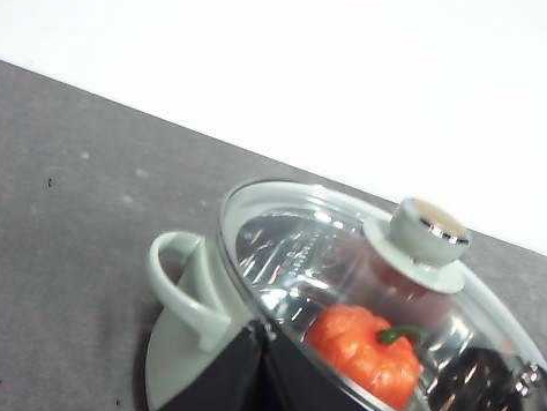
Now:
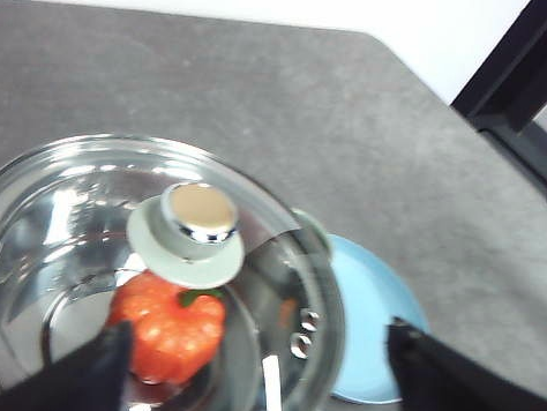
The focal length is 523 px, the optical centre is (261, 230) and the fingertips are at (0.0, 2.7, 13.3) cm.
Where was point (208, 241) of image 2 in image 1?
[442, 238]
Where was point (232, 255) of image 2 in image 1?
[455, 278]
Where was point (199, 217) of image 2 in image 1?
[437, 217]
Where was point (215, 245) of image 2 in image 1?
[447, 245]
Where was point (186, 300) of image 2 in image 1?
[385, 336]
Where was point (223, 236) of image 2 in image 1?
[455, 239]
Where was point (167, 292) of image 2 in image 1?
[369, 323]
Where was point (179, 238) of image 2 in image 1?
[417, 229]
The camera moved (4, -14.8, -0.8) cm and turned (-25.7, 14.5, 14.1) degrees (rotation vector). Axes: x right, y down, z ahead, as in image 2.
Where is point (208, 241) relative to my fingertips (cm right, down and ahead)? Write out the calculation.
In image 1: (442, 238)
Lens distortion: small
With the camera's turn undone = (442, 238) rotated by (25.7, -14.5, -14.1) degrees = (280, -37)
Parallax in y = -37 - 241 = -278 px
Pixels from centre = -37 - 230 = -267 px
Depth = (focal length · move down - pixels from centre · move ahead) / parallax = (523 · (-14.8) - (-267) · (-0.8)) / (-278) = (-7740.4 - 213.6) / (-278) = -7954 / (-278) = 28.6 cm
Right of the camera = (x - centre x) · depth / focal length = (208 - 261) · 28.6 / 523 = -2.9 cm
Down from the camera = (y - centre y) · depth / focal length = (241 - 230) · 28.6 / 523 = 0.6 cm
Offset = (right, down, depth) - fingertips = (-2.9, 0.6, 28.6) - (0.0, 2.7, 13.3) = (-2.9, -2.1, 15.3) cm
Between the fingers? no
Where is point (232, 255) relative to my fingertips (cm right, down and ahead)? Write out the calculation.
In image 1: (455, 278)
Lens distortion: small
With the camera's turn undone = (455, 278) rotated by (25.7, -14.5, -14.1) degrees = (299, 6)
Parallax in y = 6 - 255 = -249 px
Pixels from centre = 6 - 230 = -224 px
Depth = (focal length · move down - pixels from centre · move ahead) / parallax = (523 · (-14.8) - (-224) · (-0.8)) / (-249) = (-7740.4 - 179.2) / (-249) = -7919.6 / (-249) = 31.8 cm
Right of the camera = (x - centre x) · depth / focal length = (232 - 261) · 31.8 / 523 = -1.8 cm
Down from the camera = (y - centre y) · depth / focal length = (255 - 230) · 31.8 / 523 = 1.5 cm
Offset = (right, down, depth) - fingertips = (-1.8, 1.5, 31.8) - (0.0, 2.7, 13.3) = (-1.8, -1.2, 18.5) cm
Between the fingers? no
